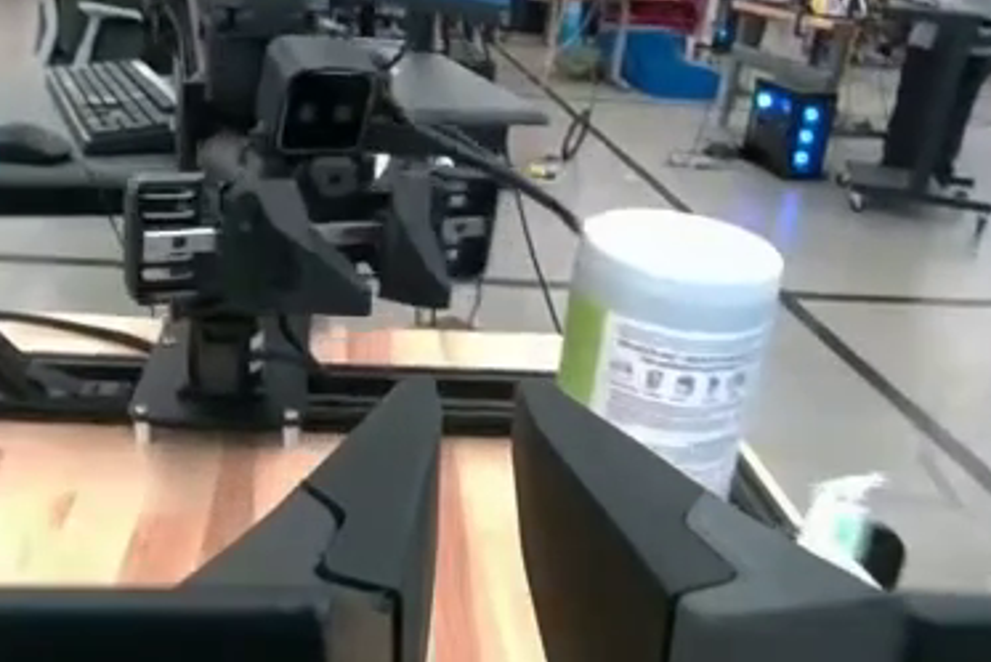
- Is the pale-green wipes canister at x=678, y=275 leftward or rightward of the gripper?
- right
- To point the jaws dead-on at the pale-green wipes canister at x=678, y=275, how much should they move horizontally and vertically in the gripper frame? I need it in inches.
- right by 5.1 inches / down by 3.9 inches
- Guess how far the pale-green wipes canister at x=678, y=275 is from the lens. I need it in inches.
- approximately 16.7 inches
